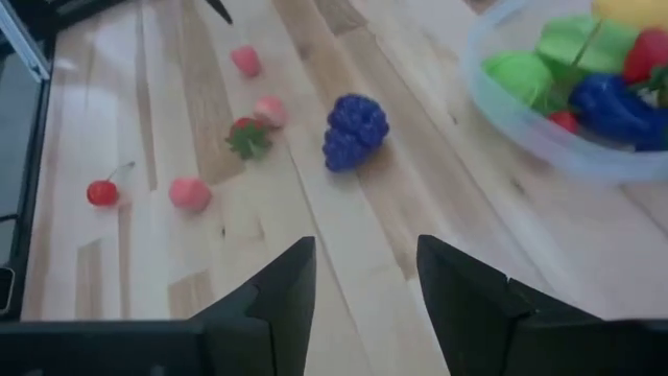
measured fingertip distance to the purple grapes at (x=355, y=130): 156 mm
